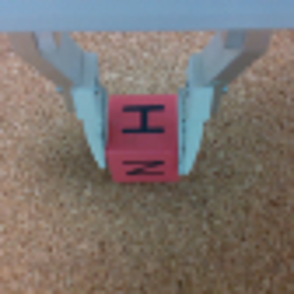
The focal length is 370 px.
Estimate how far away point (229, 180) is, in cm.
19.6
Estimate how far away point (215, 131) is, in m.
0.21
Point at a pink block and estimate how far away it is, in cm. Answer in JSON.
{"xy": [141, 145], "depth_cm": 17.8}
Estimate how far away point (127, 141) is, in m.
0.18
